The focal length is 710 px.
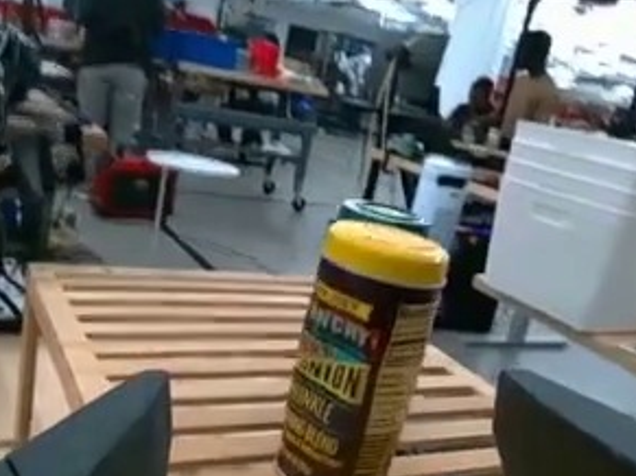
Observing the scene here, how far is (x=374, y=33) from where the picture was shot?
4.597 m

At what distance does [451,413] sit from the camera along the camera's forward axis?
15.48 inches

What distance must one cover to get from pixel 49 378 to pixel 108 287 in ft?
0.830

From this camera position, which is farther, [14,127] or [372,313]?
[14,127]

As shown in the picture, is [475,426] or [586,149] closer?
[475,426]

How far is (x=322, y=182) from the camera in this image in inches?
196.72

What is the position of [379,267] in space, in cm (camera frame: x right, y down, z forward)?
(2.2, 1.1, 26.2)

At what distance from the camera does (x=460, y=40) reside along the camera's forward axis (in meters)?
4.320

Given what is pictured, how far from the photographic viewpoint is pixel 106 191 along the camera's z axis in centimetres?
373.0

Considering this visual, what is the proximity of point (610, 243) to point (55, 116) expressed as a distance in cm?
93.5

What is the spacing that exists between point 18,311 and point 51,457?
759 millimetres

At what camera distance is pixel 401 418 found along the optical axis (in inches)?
11.28

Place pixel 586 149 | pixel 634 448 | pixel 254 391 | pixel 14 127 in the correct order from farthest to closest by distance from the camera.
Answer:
pixel 586 149, pixel 14 127, pixel 254 391, pixel 634 448

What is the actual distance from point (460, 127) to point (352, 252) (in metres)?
3.636

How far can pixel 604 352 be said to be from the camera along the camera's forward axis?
47.56 inches

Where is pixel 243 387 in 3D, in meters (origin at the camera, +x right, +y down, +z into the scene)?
(-0.040, 0.079, 0.366)

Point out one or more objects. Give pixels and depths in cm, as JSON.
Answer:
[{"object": "yellow-lidded jar", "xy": [359, 354], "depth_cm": 26.7}]

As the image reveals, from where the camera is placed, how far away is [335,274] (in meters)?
0.270
